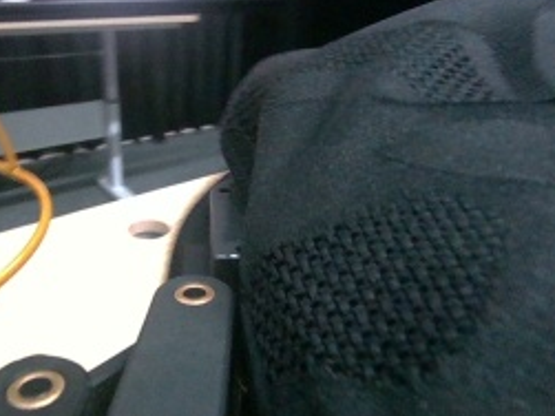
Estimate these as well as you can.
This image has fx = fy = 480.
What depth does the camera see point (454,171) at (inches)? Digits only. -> 2.9
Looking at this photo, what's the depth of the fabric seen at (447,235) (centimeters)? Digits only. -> 6.8
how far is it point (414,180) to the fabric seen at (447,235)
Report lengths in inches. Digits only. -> 0.4
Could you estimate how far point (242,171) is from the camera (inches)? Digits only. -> 4.3
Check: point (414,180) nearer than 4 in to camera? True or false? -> True
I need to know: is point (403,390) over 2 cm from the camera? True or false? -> True
